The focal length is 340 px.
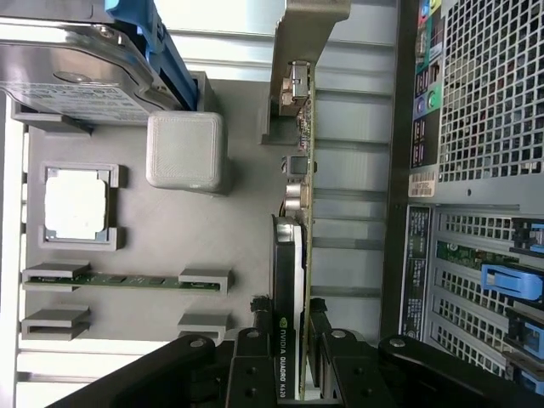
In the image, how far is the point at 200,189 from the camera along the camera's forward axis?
0.414ft

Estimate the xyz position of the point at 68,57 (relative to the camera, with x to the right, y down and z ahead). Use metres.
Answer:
(-0.078, -0.058, 0.127)

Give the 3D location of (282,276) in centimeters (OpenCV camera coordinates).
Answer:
(0.5, 2.9, 14.3)

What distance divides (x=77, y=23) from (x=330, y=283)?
0.235 m

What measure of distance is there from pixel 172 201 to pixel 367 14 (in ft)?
0.713

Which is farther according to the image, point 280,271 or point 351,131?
point 351,131

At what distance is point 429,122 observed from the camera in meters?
0.230

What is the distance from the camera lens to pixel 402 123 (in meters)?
0.253

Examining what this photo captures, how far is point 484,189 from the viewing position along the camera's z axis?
0.171 meters

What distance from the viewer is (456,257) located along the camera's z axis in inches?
8.77

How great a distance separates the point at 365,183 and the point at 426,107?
2.80 inches

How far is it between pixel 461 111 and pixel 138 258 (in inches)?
9.75

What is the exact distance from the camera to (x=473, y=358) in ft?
0.659

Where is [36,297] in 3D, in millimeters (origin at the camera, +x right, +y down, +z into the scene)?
(-185, 70, 262)

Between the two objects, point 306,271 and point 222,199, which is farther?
point 222,199

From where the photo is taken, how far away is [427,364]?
0.089 meters

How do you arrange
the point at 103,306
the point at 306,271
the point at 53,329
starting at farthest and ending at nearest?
the point at 103,306 → the point at 53,329 → the point at 306,271

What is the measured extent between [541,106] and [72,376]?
0.357 metres

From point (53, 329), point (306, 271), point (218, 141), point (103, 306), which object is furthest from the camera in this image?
point (103, 306)

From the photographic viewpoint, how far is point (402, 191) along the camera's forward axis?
25.5cm

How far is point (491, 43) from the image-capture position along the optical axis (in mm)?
171

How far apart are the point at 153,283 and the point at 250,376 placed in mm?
184

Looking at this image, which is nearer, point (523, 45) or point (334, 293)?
point (523, 45)
